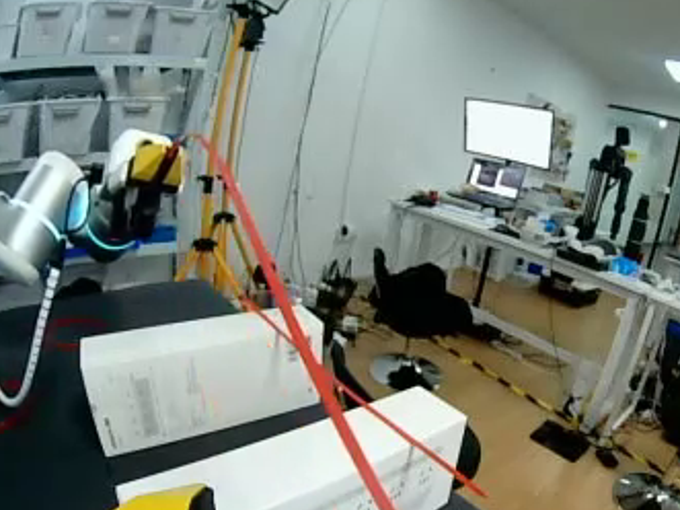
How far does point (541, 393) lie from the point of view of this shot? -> 196.0 centimetres
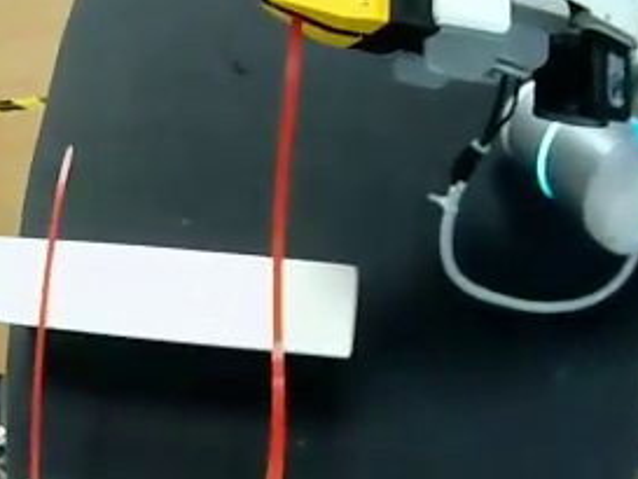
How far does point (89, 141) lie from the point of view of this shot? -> 44.1 centimetres
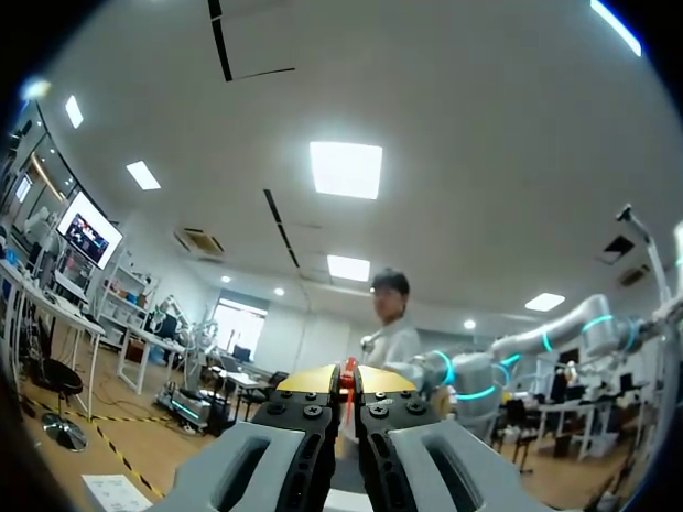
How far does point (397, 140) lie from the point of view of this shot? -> 159.6 centimetres
